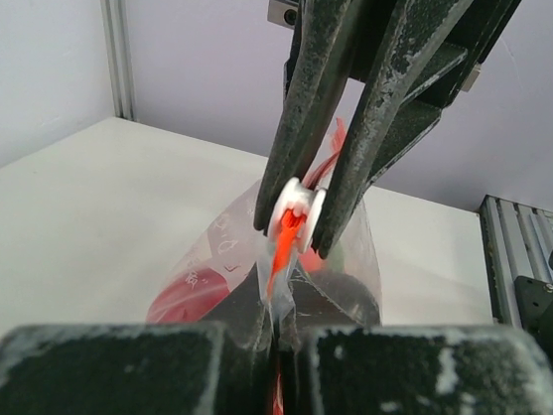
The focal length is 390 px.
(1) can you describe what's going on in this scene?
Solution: a dark, scuffed two-fingered gripper is reaching down to a clear plastic bag with something reddish inside. the bag is on a plain white surface, with pale walls behind it and some metal framing at the sides.
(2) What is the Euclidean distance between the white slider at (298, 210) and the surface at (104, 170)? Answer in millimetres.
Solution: 586 mm.
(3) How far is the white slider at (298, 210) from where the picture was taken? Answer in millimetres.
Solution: 90 mm.
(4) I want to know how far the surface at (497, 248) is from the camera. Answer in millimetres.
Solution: 540 mm.
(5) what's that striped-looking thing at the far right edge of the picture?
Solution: it's a grey metal frame piece with long grooves running along it.
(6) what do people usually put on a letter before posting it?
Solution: a stamp
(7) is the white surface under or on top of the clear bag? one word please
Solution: under
